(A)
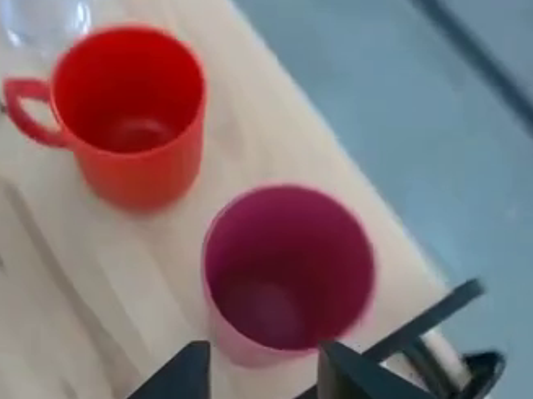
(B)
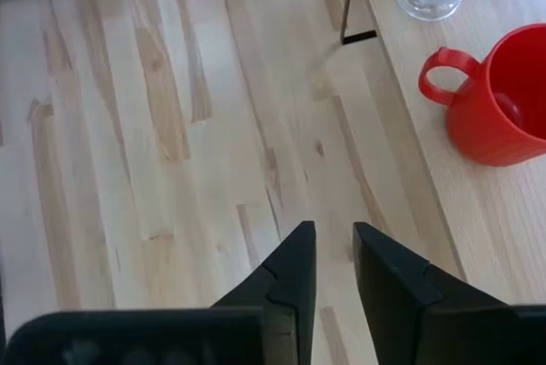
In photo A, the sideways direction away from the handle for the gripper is right.
